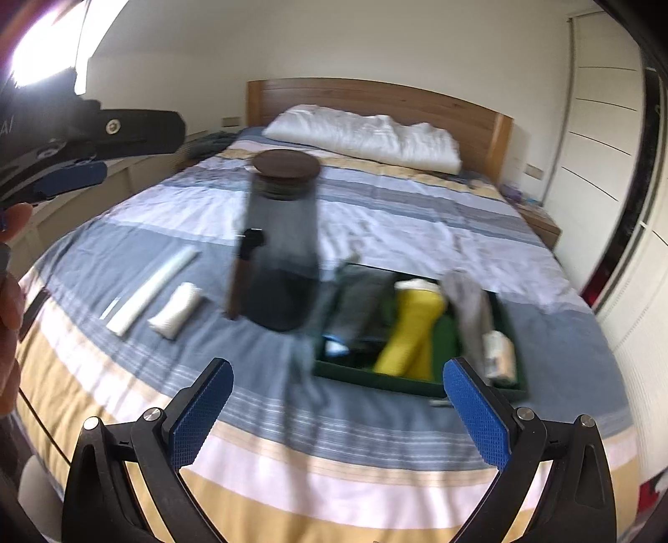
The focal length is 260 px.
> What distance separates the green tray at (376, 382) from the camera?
314 millimetres
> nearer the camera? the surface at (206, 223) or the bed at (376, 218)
The surface at (206, 223)
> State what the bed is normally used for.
sleeping
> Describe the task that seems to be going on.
A gripper seems to be sorting or packing small items, some of them in a green tray.
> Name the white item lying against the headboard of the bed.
a pillow
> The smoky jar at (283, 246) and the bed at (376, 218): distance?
457 millimetres
